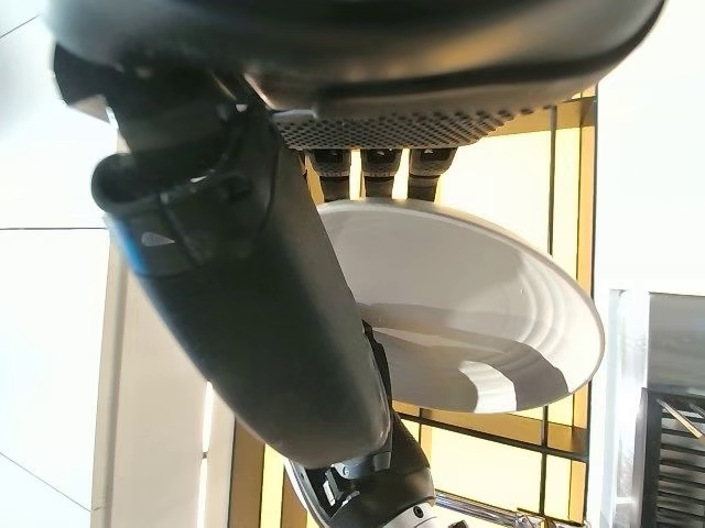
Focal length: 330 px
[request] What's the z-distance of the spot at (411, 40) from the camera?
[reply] 4 cm.
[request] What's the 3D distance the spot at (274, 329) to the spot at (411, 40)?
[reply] 5 cm.
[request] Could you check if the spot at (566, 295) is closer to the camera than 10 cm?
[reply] No.
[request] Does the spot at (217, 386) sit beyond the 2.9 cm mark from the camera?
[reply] Yes.
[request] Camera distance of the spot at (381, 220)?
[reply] 13 cm.
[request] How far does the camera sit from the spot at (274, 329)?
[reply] 6 cm.
